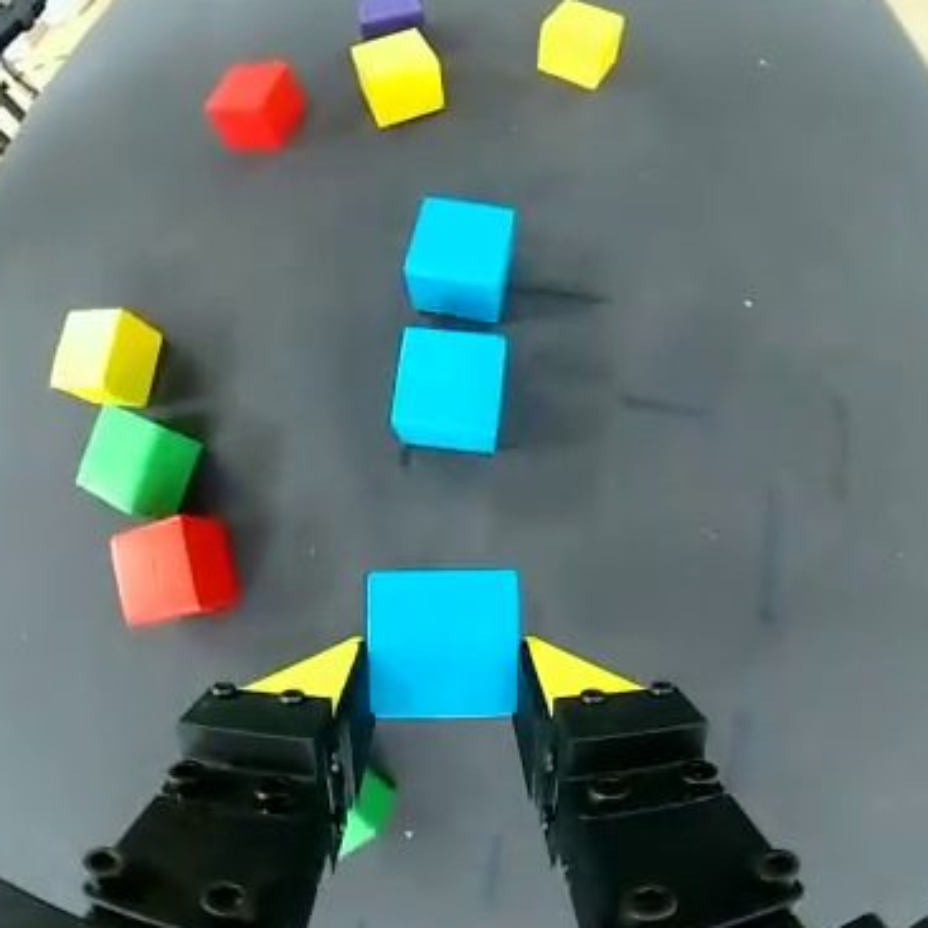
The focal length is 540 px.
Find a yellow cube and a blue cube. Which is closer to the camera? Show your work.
Yellow cube: at (399, 69), depth ≈ 17.7 cm
Blue cube: at (442, 627), depth ≈ 10.4 cm
Comparison: 10.4 < 17.7
Answer: blue cube
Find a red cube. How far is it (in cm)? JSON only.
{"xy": [173, 564], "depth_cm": 14.4}
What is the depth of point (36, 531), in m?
0.179
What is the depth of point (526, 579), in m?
0.168
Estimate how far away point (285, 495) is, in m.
0.177
